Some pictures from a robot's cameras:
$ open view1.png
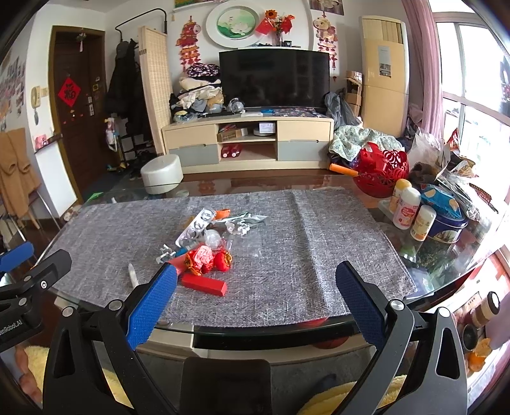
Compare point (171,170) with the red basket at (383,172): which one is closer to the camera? the red basket at (383,172)
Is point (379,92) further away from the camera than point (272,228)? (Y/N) Y
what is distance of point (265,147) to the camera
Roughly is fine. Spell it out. one hundred eighty-five centimetres
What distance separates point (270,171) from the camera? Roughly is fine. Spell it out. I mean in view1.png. one hundred sixty-seven centimetres
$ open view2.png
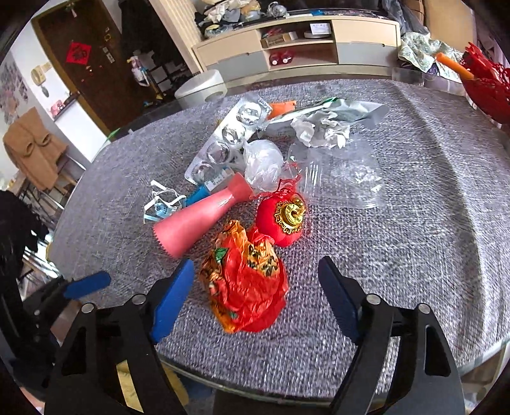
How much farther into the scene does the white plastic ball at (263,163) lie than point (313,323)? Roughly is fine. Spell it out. five centimetres
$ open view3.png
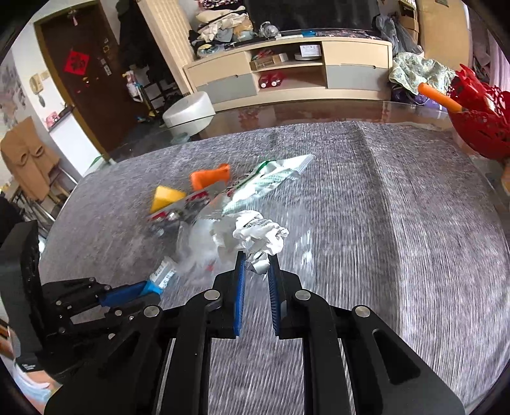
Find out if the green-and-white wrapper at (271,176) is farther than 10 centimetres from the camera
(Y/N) Y
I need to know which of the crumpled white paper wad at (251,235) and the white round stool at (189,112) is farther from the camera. the white round stool
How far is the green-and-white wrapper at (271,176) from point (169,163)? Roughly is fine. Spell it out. twenty-three centimetres
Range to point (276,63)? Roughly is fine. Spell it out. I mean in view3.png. one hundred eleven centimetres
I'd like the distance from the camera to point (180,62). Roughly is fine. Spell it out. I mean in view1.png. one hundred fifty-three centimetres
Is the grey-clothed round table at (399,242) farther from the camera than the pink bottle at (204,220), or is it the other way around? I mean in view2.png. the pink bottle
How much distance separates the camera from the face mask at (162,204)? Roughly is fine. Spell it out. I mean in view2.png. seventeen centimetres
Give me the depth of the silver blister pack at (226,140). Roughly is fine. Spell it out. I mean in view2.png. eighteen centimetres
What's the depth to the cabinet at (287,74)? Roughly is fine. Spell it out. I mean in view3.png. one hundred twenty-seven centimetres
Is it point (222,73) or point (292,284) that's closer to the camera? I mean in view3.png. point (292,284)
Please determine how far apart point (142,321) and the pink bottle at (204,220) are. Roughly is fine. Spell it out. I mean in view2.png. eleven centimetres
